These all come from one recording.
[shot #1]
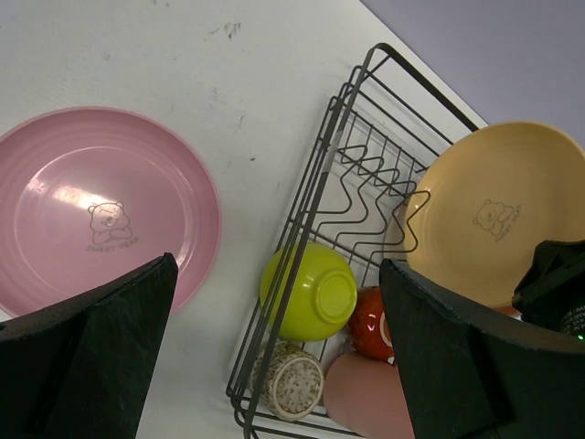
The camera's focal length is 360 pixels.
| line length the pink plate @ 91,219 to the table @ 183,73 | 17.6 cm |
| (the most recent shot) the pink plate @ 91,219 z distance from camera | 32.0 cm |
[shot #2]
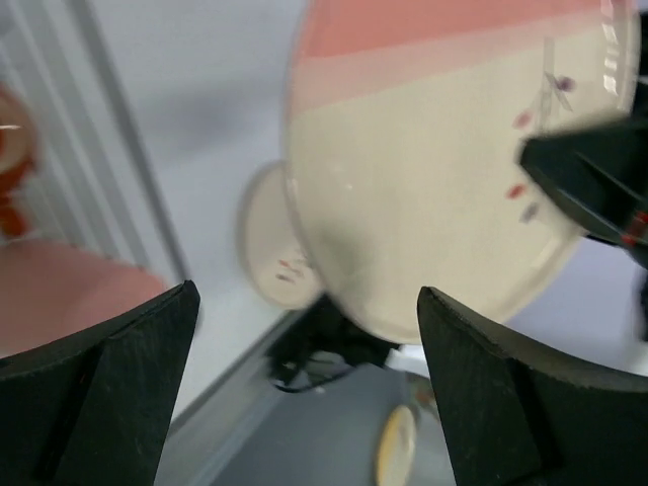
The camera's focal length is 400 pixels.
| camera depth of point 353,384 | 75.0 cm |
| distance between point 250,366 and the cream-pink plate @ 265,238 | 16.9 cm |
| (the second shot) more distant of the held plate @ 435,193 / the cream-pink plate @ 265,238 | The cream-pink plate |
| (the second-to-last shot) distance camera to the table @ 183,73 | 37.4 cm |
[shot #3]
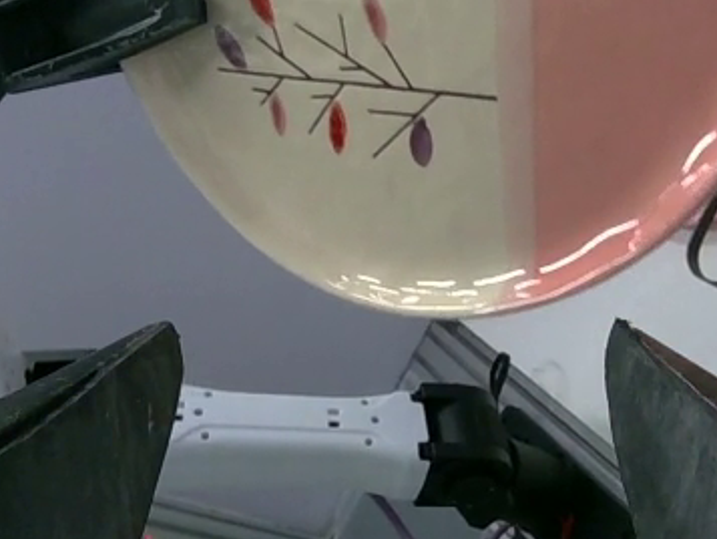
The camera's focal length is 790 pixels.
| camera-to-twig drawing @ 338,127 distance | 20.2 cm |
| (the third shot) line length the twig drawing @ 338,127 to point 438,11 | 4.5 cm |
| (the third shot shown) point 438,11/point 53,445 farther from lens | Point 438,11 |
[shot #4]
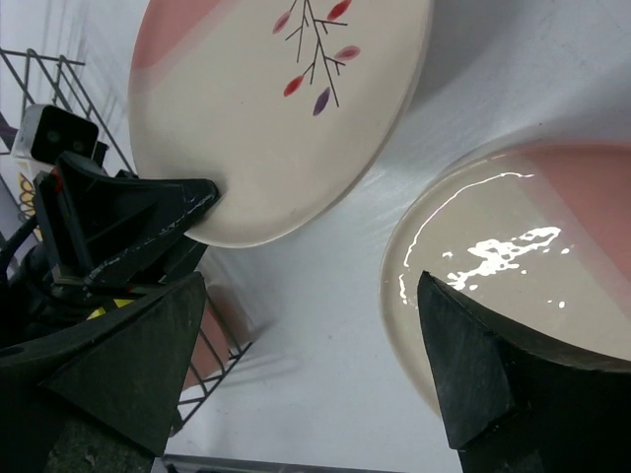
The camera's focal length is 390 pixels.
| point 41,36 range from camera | 45.9 cm |
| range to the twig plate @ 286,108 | 21.0 cm |
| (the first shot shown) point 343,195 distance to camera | 47.1 cm |
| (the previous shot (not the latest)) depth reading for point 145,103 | 25.4 cm |
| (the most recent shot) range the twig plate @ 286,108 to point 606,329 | 19.6 cm |
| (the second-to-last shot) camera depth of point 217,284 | 80.9 cm |
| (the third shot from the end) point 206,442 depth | 45.5 cm |
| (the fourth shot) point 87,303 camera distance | 24.9 cm |
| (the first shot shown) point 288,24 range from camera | 44.7 cm |
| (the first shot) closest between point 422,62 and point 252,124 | Point 252,124 |
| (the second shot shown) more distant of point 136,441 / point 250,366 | Point 250,366 |
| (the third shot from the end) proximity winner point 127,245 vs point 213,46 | Point 127,245 |
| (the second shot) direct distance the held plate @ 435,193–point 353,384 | 64.1 cm |
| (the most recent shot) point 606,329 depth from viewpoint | 18.5 cm |
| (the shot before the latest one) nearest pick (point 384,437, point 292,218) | Point 292,218 |
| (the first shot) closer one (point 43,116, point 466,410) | Point 466,410 |
